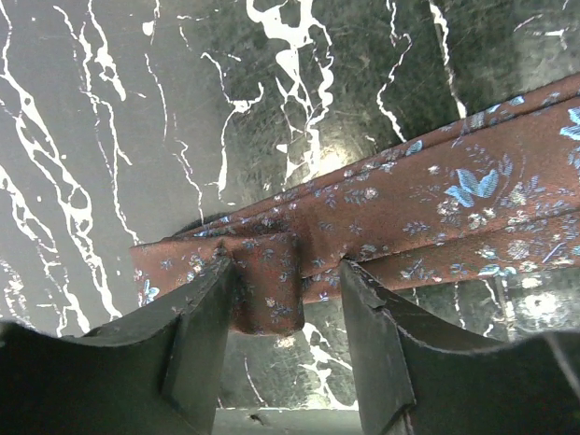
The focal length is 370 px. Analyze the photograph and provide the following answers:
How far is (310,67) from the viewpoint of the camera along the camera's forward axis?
0.457ft

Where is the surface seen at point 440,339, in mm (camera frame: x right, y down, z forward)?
(30, 24, 72)

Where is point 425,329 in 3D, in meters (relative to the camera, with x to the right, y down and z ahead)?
(0.030, 0.025, 0.079)

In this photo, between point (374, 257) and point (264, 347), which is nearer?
point (374, 257)

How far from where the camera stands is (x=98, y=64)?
18.0 centimetres

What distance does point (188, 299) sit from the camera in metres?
0.099

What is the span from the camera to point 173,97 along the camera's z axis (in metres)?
0.167

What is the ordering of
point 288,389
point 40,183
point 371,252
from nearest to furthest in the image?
1. point 371,252
2. point 288,389
3. point 40,183

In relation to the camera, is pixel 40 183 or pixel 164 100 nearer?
pixel 164 100

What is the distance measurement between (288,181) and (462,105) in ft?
0.234

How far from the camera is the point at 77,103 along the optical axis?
0.629ft

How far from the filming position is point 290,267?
135 mm

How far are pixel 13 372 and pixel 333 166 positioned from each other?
0.404 feet

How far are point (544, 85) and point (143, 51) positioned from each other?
0.161m

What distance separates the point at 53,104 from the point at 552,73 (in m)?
0.228

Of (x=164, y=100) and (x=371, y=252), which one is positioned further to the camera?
(x=164, y=100)

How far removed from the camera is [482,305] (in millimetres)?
135

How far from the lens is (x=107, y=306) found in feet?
0.730

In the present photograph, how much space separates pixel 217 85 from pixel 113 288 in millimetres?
138

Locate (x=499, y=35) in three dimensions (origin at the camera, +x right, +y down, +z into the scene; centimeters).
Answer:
(6.6, -5.7, 11.4)

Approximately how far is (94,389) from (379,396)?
0.215 ft

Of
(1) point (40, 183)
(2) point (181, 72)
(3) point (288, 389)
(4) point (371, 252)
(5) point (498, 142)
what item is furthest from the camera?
(1) point (40, 183)

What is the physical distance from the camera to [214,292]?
0.371 ft
